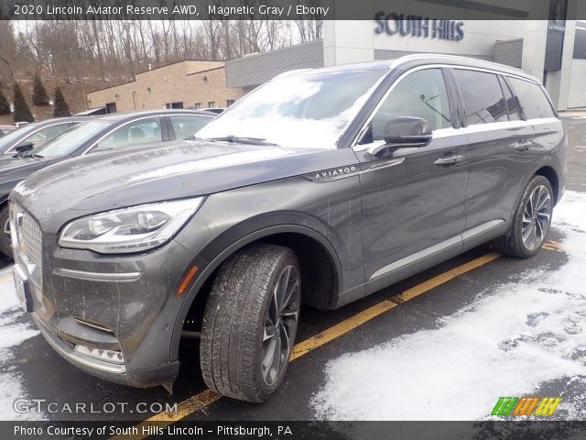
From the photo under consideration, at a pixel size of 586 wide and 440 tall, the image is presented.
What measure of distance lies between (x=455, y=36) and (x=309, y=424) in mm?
28995

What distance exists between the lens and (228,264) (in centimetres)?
222

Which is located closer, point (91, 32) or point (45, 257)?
point (45, 257)

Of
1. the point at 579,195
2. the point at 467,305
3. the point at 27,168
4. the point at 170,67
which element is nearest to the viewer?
the point at 467,305

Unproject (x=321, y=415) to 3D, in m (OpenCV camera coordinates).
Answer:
(0.15, 1.04, 2.34)

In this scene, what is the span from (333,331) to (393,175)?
1.19 meters

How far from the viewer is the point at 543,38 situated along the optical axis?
28.2 metres

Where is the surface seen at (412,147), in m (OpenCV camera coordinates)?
(0.75, -0.46, 2.79)

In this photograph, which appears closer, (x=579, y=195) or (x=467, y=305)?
(x=467, y=305)

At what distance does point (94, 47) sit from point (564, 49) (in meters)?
58.2

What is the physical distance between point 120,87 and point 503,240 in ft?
176

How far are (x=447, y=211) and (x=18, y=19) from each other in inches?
2500

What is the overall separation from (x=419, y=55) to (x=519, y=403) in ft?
8.29

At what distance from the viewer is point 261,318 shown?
2.19 m

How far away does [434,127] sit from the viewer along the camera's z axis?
131 inches

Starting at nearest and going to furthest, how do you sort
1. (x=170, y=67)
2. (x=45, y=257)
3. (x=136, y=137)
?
(x=45, y=257) → (x=136, y=137) → (x=170, y=67)

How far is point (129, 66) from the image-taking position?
65.1 m

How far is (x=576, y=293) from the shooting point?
3701 mm

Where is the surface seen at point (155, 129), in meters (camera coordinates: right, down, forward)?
(-1.87, -1.23, 6.01)

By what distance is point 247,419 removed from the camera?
233 centimetres

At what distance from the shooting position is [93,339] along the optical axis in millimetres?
1999

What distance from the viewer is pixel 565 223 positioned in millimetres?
5789

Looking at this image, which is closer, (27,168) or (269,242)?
(269,242)
